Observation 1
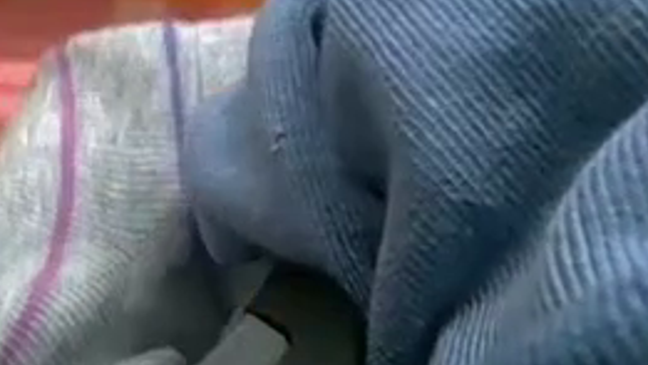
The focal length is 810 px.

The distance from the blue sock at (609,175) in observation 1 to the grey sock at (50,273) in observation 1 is 6.5 centimeters.
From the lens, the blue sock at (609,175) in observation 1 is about 6.9 centimeters away.
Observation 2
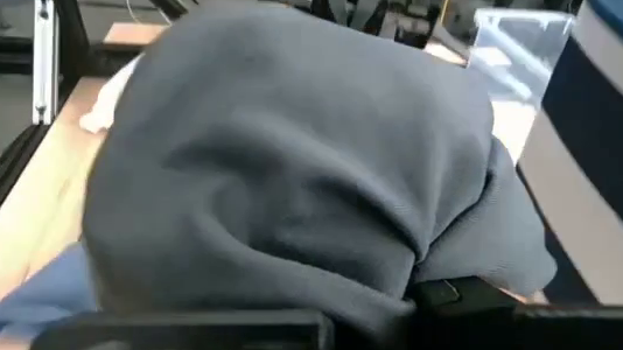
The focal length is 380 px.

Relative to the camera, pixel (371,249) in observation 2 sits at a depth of 7.1 centimeters.
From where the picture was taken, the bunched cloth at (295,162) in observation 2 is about 6.8 centimeters away.
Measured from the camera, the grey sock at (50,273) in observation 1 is 9.8 centimeters away.
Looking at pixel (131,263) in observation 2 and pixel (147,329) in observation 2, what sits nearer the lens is pixel (147,329) in observation 2.
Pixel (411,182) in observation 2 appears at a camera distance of 7.3 centimeters.
